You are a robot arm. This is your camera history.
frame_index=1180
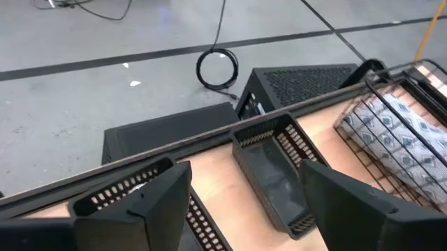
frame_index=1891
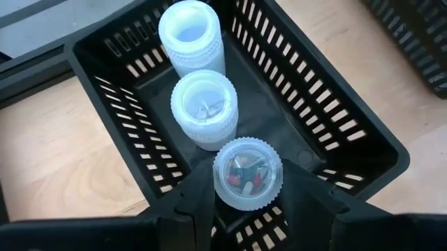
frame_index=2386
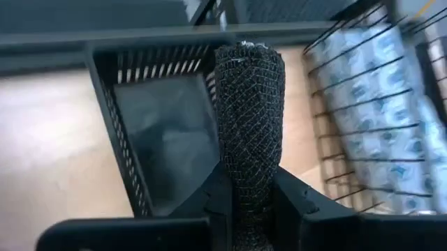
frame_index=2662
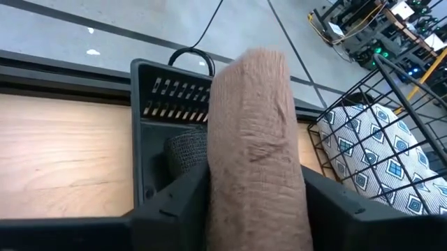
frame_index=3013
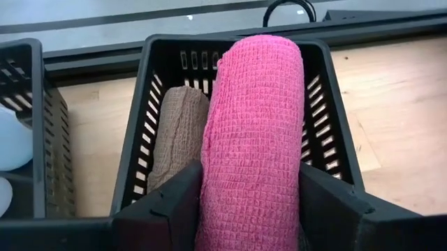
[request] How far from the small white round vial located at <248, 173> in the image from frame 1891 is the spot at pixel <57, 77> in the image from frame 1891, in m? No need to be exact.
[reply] Straight line: 0.17 m.
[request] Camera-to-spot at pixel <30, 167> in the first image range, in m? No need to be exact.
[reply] That's 1.01 m.
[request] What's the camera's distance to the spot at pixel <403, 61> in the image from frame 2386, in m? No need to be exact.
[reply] Roughly 0.25 m.
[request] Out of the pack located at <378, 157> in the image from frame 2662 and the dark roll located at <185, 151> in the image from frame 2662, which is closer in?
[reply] Pretty sure it's the dark roll.
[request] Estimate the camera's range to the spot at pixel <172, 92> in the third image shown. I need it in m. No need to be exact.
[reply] Roughly 0.21 m from the viewpoint.
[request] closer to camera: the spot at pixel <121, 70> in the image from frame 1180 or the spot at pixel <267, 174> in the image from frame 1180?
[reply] The spot at pixel <267, 174> in the image from frame 1180 is the nearer one.
